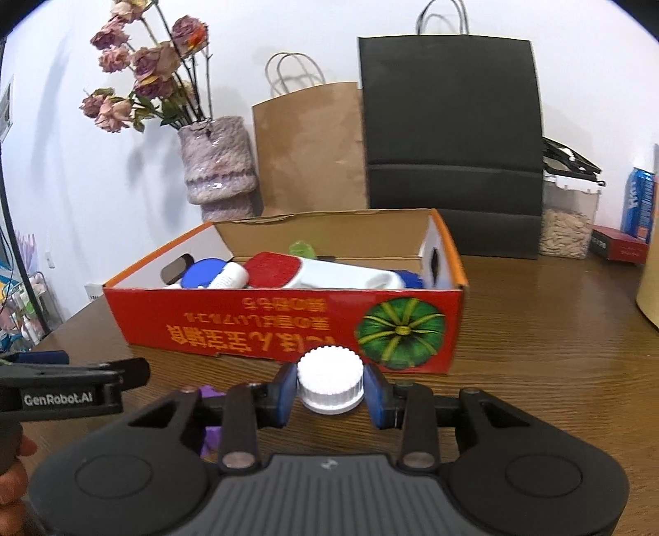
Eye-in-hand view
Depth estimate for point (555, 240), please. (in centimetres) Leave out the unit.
36.0
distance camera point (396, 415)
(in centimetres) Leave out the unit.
9.3
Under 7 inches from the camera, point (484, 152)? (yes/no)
no
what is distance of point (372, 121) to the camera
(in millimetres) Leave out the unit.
364
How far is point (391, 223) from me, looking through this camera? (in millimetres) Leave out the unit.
381
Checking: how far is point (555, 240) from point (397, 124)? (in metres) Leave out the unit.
0.285
